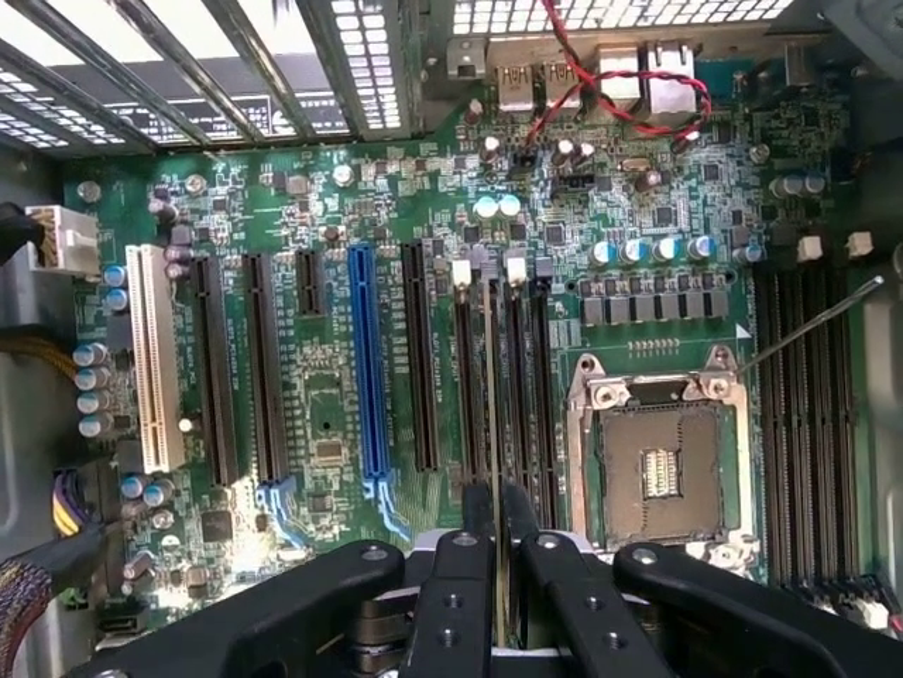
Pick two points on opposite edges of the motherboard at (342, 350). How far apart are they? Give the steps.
Physical size ~ 27.5 cm
Endpoints: (83, 370), (761, 319)
Apparent size = sqrt((761 - 83)**2 + (370 - 319)**2) = 680 px
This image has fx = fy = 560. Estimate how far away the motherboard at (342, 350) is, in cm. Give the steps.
Distance = focal length * physical size / apparent size = 560 * 27.5 / 680 = 22.6 cm
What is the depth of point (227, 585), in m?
0.226
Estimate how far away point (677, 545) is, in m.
0.232
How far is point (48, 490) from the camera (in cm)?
20.8
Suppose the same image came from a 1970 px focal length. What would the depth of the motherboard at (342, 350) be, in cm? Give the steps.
Distance = focal length * physical size / apparent size = 1970 * 27.5 / 680 = 79.7 cm
